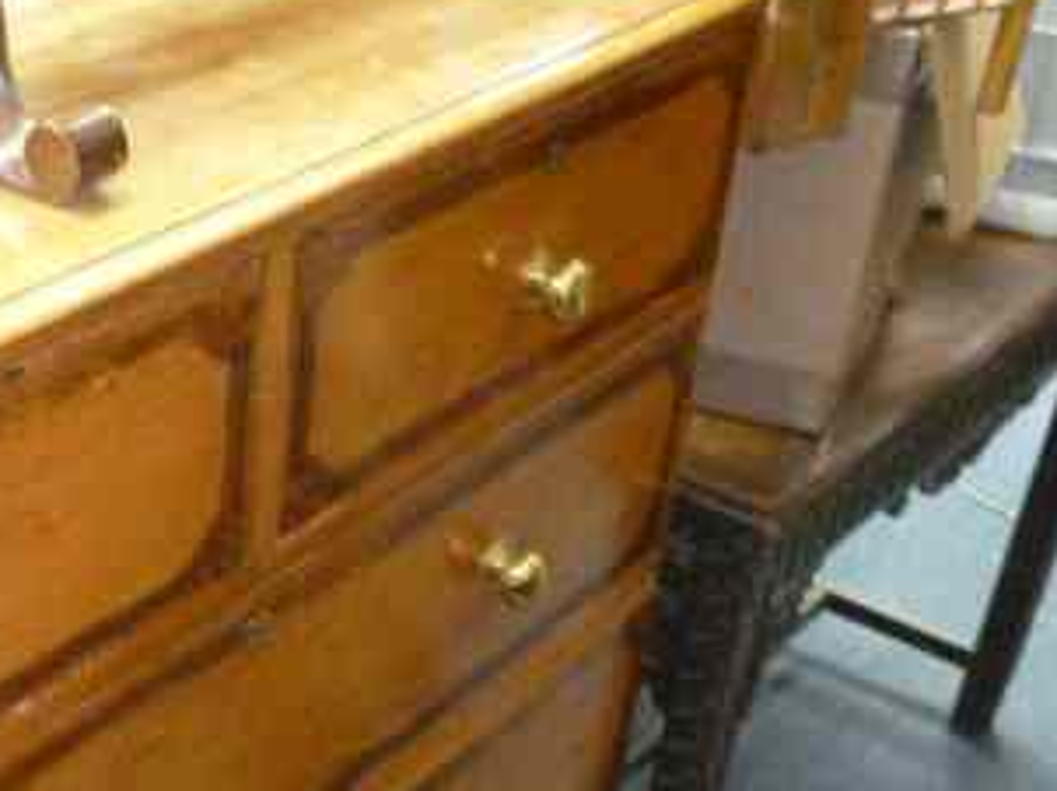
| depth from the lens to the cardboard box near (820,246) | 2.27 m |
